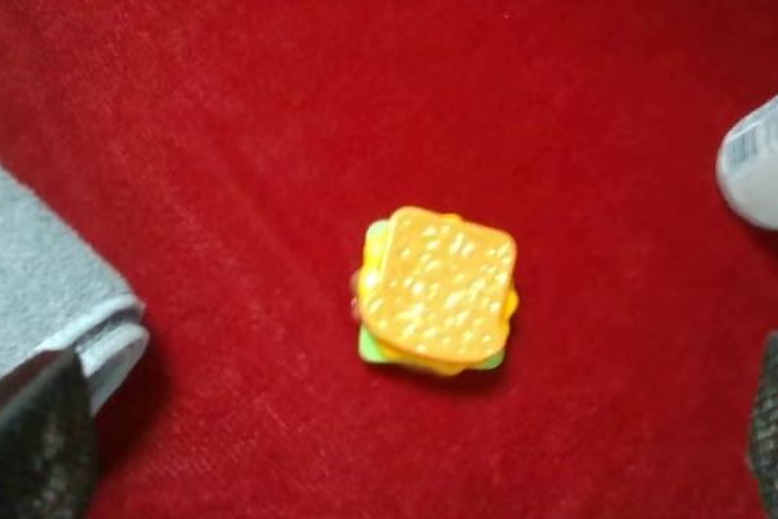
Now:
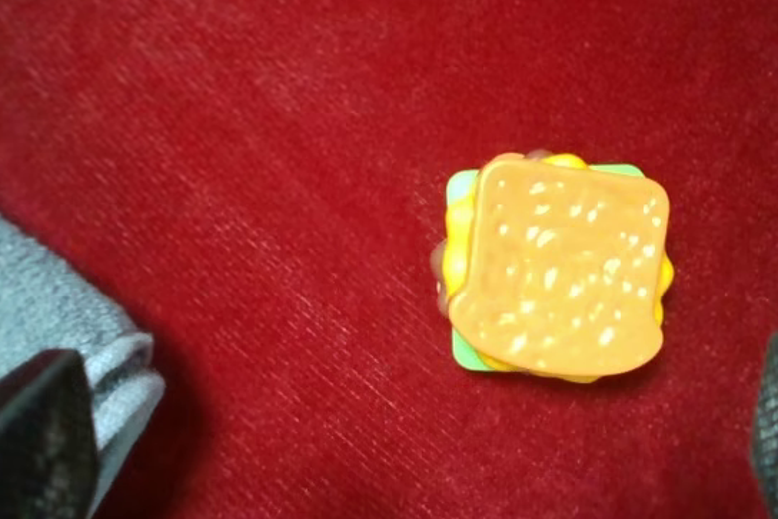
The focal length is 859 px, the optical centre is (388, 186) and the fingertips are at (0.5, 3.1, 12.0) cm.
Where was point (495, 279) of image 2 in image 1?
[395, 287]
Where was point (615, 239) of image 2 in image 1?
[479, 269]
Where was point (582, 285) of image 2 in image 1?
[455, 298]
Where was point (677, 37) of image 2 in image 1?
[531, 157]
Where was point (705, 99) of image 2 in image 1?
[548, 199]
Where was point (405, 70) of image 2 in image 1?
[346, 154]
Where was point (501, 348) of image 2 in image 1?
[395, 334]
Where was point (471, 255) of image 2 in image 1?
[380, 269]
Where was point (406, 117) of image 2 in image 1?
[344, 186]
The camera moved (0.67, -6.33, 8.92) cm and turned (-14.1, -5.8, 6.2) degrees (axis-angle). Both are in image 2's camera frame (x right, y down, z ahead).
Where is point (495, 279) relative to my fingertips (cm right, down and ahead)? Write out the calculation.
Match in image 1: (395, 287)
Lens distortion: small
With the camera's turn undone = (395, 287) rotated by (14.1, 5.8, -6.2) degrees = (482, 69)
Parallax in y = 69 - 279 = -210 px
Pixels from centre = 69 - 186 = -117 px
Depth = (focal length * move down - pixels from centre * move ahead) / parallax = (859 * (-6.33) - (-117) * 8.92) / (-210) = (-5437.47 - (-1043.64)) / (-210) = -4393.83 / (-210) = 20.9 cm
Right of the camera = (x - centre x) * depth / focal length = (495 - 388) * 20.9 / 859 = 2.6 cm
Down from the camera = (y - centre y) * depth / focal length = (279 - 186) * 20.9 / 859 = 2.3 cm
Offset = (right, down, depth) - fingertips = (2.6, 2.3, 20.9) - (0.5, 3.1, 12.0) = (2.1, -0.8, 8.9) cm
Is that point where the fingertips would close? no
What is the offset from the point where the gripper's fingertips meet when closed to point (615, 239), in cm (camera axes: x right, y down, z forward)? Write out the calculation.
Match in image 1: (479, 269)
Lens distortion: small
With the camera's turn undone = (479, 269) rotated by (14.1, 5.8, -6.2) degrees = (567, 41)
Parallax in y = 41 - 239 = -198 px
Pixels from centre = 41 - 186 = -145 px
Depth = (focal length * move down - pixels from centre * move ahead) / parallax = (859 * (-6.33) - (-145) * 8.92) / (-198) = (-5437.47 - (-1293.4)) / (-198) = -4144.07 / (-198) = 20.9 cm
Right of the camera = (x - centre x) * depth / focal length = (615 - 388) * 20.9 / 859 = 5.5 cm
Down from the camera = (y - centre y) * depth / focal length = (239 - 186) * 20.9 / 859 = 1.3 cm
Offset = (right, down, depth) - fingertips = (5.5, 1.3, 20.9) - (0.5, 3.1, 12.0) = (5.0, -1.8, 8.9) cm
Is that point where the fingertips would close? no
